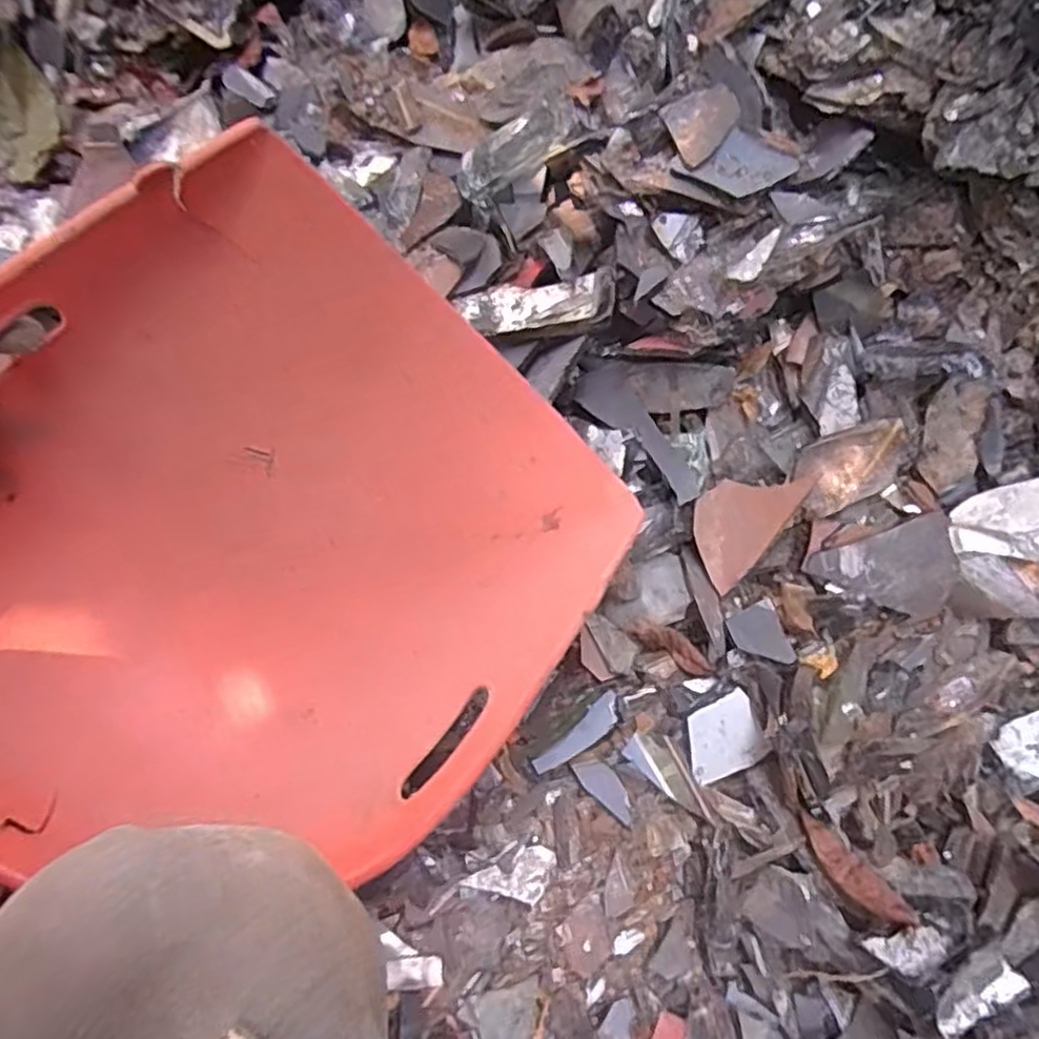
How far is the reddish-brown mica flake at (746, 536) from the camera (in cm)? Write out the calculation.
Edges: (810, 477), (718, 593)
Physical span ≈ 12.4 cm
Span in pixels = √((810 - 718)² + (593 - 477)²) = 148 px
Focal length ≈ 720 px
Distance = focal length × physical span / span in pixels = 720 × 12.4 / 148 = 60.3 cm
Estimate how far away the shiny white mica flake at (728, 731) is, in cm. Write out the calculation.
Edges: (693, 776), (769, 742)
Physical span ≈ 6.8 cm
Span in pixels = √((769 - 693)² + (776 - 742)²) = 83 px
Distance = focal length × physical span / span in pixels = 720 × 6.8 / 83 = 59.0 cm
